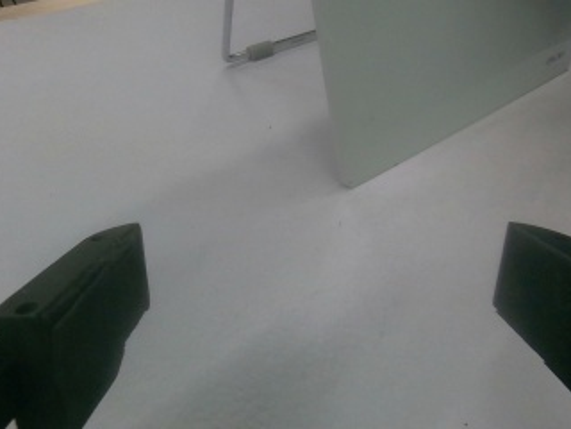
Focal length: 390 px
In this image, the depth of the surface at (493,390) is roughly 5 in.
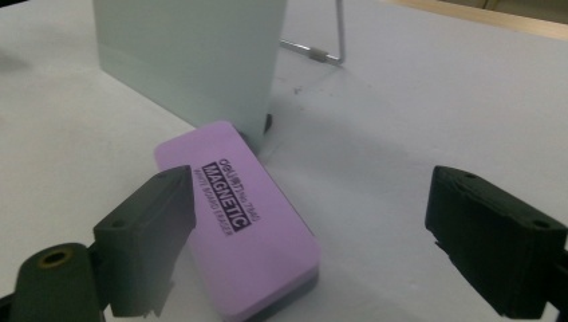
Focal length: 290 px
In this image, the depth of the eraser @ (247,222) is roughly 5 in.
